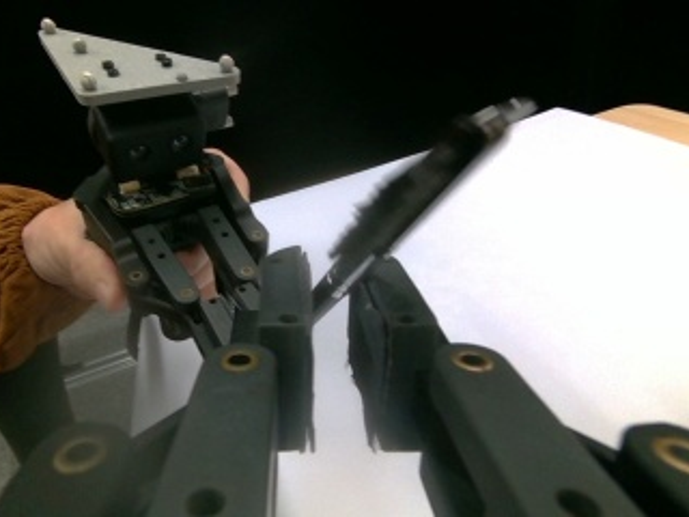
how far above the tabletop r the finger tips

~160 mm.

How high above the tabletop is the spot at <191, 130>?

~173 mm.

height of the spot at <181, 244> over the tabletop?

~123 mm.

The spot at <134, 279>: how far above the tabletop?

~136 mm.

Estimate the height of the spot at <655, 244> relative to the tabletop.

~0 mm.

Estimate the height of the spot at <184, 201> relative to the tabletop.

~144 mm.

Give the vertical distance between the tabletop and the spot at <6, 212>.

~140 mm.

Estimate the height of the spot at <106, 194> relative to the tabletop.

~156 mm.

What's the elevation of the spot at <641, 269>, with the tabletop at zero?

~0 mm.

